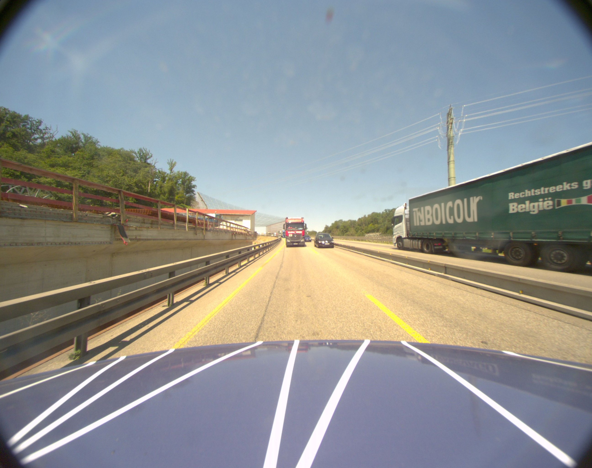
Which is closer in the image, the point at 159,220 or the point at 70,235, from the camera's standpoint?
the point at 70,235

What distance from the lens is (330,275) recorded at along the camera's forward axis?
8.50 m

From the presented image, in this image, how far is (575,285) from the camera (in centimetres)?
592

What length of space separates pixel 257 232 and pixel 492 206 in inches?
2047

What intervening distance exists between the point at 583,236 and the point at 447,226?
19.3 ft

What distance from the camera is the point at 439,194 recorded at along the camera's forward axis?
1276 centimetres

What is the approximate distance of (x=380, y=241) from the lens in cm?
3334

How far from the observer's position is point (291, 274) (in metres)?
8.77

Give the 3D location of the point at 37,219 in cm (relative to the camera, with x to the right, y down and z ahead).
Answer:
(-815, -51, 652)

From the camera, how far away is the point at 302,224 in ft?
94.3

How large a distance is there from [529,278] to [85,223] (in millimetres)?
16174

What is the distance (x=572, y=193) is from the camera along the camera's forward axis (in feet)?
21.8

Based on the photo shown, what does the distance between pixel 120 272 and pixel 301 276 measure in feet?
32.5

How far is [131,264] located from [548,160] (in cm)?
1923

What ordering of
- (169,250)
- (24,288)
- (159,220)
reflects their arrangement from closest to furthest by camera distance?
(24,288), (159,220), (169,250)

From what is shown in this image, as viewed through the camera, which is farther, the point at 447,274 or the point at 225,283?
the point at 225,283

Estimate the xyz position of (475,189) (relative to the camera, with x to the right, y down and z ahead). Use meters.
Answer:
(8.81, -2.33, 10.29)

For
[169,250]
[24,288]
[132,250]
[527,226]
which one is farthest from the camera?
[169,250]

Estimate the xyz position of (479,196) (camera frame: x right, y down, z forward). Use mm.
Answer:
(8821, -1932, 10030)

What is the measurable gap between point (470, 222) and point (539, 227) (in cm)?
303

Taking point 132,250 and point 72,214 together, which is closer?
point 72,214

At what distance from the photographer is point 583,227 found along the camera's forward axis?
252 inches

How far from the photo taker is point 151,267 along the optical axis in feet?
44.5
